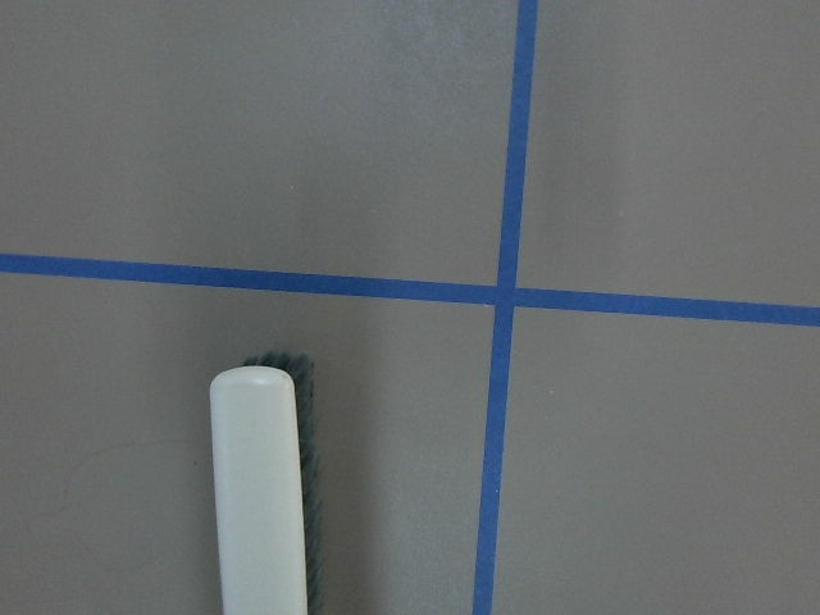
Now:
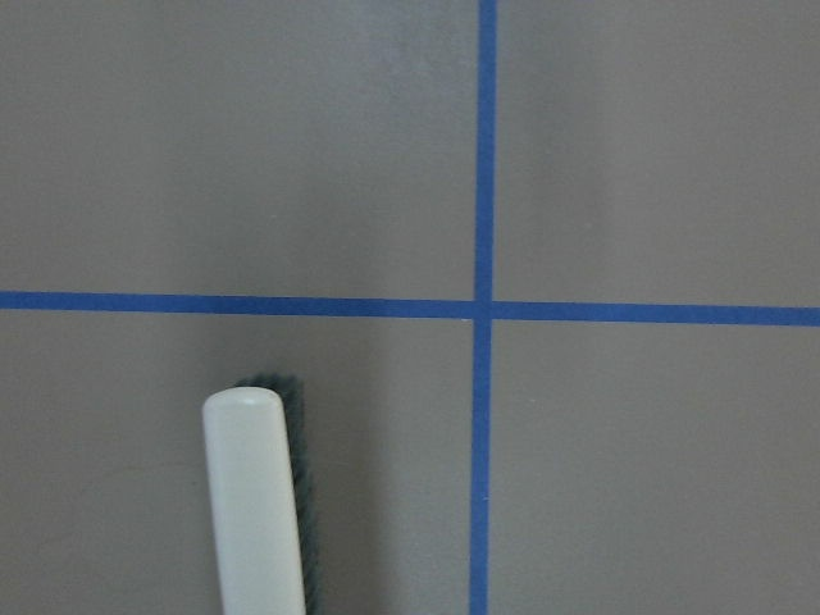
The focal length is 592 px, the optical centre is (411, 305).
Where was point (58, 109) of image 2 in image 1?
[60, 57]
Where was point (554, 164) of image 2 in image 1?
[588, 148]
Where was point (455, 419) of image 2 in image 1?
[470, 409]
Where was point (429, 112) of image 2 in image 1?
[461, 84]
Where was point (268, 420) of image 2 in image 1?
[278, 402]
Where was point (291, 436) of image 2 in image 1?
[298, 418]
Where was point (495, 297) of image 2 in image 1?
[519, 284]
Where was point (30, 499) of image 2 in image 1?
[17, 471]
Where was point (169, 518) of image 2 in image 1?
[165, 497]
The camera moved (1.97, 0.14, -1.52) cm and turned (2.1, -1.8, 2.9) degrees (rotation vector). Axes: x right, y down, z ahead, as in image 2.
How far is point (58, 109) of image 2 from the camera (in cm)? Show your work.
Same point in image 1: (60, 57)
Lens distortion: small
With the camera's turn undone = (60, 57) rotated by (-2.1, 1.8, -2.9) degrees = (78, 103)
Shift in x = 78 - 58 = 20 px
Pixels from centre = 78 - 411 = -333 px
Depth = (focal length × move right - pixels from centre × move ahead) / shift = (592 × 1.97 - (-333) × (-1.52)) / 20 = (1166.24 - 506.16) / 20 = 660.08 / 20 = 33.0 cm
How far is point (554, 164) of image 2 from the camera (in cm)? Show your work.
Same point in image 1: (588, 148)
Lens distortion: small
With the camera's turn undone = (588, 148) rotated by (-2.1, 1.8, -2.9) degrees = (599, 160)
Shift in x = 599 - 554 = 45 px
Pixels from centre = 599 - 411 = 188 px
Depth = (focal length × move right - pixels from centre × move ahead) / shift = (592 × 1.97 - 188 × (-1.52)) / 45 = (1166.24 - (-285.76)) / 45 = 1452 / 45 = 32.3 cm
